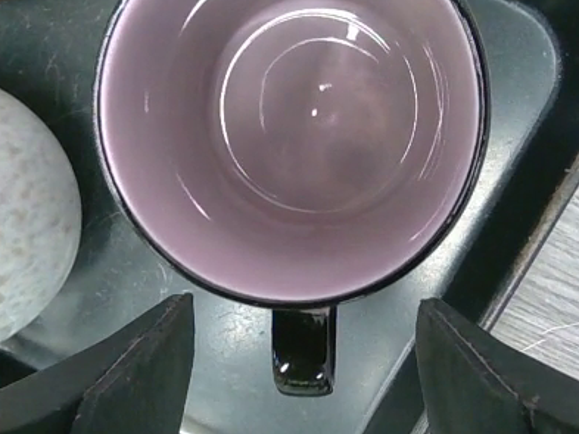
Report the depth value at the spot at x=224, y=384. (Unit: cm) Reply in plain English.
The camera sees the spot at x=224, y=384 at a depth of 23.7 cm.
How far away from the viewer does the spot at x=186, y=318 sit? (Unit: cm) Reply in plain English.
In this image, the depth of the spot at x=186, y=318 is roughly 14.1 cm.
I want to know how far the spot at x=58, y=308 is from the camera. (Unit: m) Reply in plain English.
The z-distance from the camera to the spot at x=58, y=308 is 0.239 m.
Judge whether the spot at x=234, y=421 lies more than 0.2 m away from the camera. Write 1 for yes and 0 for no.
1
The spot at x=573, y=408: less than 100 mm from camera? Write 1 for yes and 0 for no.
1
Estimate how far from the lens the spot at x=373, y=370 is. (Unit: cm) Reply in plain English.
The distance from the camera to the spot at x=373, y=370 is 22.8 cm.
